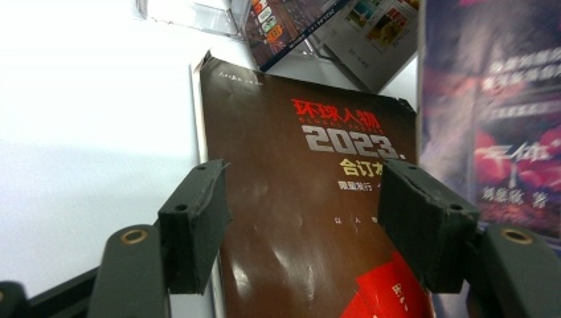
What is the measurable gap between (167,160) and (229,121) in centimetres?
4.5

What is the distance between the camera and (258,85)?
20.5 cm

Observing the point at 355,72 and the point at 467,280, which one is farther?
the point at 355,72

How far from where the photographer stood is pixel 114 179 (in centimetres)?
12.3

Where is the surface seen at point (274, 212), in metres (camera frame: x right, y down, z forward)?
(-0.002, 0.026, 0.139)

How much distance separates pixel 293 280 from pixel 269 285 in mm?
11

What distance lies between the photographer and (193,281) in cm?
7.0

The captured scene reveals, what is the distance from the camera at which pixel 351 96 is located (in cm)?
25.1

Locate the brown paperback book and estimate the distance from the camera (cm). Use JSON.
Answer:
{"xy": [298, 219], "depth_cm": 14.2}

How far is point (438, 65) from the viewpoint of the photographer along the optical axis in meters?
0.157

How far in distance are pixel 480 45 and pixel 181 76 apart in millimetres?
171

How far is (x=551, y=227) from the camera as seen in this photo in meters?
0.113

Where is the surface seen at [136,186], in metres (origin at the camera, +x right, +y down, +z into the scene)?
(-0.062, 0.012, 0.125)

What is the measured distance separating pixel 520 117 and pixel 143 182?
17.1cm

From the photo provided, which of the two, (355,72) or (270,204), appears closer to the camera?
(270,204)

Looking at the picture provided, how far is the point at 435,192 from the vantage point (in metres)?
0.076

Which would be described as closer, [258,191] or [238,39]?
[258,191]

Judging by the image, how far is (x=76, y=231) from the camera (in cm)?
10.4
